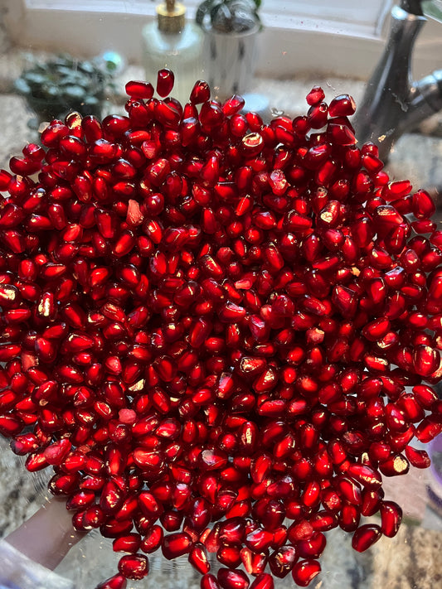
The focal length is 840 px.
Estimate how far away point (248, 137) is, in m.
0.711
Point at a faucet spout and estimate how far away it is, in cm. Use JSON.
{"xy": [393, 85], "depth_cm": 86.2}
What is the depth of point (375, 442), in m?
0.713
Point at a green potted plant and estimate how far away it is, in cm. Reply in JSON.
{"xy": [65, 86], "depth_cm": 90.4}
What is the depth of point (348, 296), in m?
0.689
